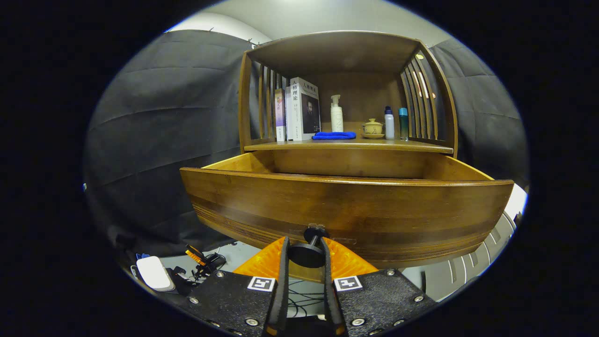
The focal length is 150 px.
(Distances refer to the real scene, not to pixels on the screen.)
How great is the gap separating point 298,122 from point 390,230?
0.453m

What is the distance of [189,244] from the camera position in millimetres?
704

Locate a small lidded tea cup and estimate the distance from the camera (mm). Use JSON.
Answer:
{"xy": [373, 128], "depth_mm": 468}

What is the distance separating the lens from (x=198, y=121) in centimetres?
71.4

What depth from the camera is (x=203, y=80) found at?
65.9cm

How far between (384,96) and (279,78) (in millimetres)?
460

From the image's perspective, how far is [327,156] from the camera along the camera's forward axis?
429 millimetres

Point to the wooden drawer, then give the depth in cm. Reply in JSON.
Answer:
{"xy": [346, 210], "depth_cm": 13.8}

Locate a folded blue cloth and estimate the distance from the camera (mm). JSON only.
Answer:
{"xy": [334, 135], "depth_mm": 498}

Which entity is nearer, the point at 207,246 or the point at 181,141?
the point at 181,141

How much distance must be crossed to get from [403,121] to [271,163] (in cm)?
51.5

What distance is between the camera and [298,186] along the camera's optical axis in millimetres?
144

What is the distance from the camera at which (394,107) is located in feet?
1.691

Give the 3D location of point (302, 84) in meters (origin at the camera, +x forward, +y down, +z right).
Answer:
(0.457, -0.368, -0.004)

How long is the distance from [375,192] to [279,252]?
99 millimetres

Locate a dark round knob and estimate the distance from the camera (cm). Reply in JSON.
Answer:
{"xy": [306, 254], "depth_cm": 11.3}

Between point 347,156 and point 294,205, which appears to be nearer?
point 294,205

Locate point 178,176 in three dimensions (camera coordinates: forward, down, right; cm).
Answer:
(66.1, 1.3, -71.1)

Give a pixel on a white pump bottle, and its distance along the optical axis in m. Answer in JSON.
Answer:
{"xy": [336, 114], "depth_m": 0.516}

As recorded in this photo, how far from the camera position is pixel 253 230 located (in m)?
0.190

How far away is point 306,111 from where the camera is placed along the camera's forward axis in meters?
0.506
